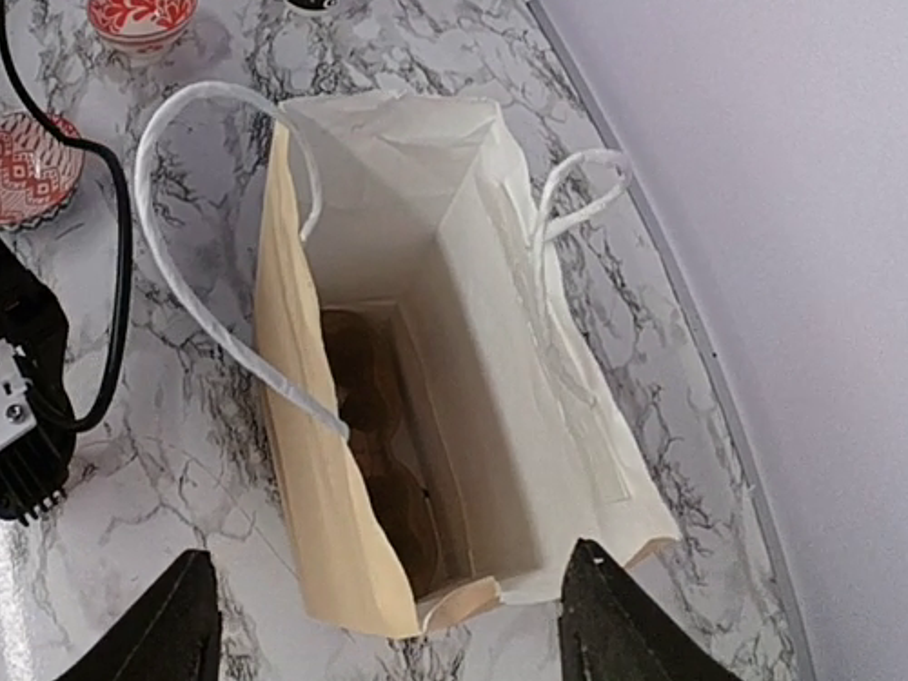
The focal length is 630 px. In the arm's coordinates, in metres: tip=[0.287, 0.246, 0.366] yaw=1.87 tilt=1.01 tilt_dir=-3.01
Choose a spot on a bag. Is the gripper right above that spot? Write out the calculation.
Bag: pixel (425, 235)
Going straight down, the gripper lands at: (257, 597)
Offset right in the image: about 0.078 m
Offset up in the image: about 0.209 m
Image right, in the arm's axes = (cos(yaw), sin(yaw)) = (cos(1.87), sin(1.87)) = (-0.295, 0.956)
Image up, in the arm's axes = (-sin(yaw), cos(yaw)) = (-0.956, -0.295)
Move = offset right * image right + offset up * image up = 0.078 * (-0.295, 0.956) + 0.209 * (-0.956, -0.295) = (-0.223, 0.013) m
Target = tip + move = (0.287, 0.246) + (-0.223, 0.013) = (0.064, 0.259) m
Length of the move = sqrt((-0.223)^2 + 0.013^2) = 0.223 m
Lined up (within 0.02 m)? 0.223 >= 0.02, so no
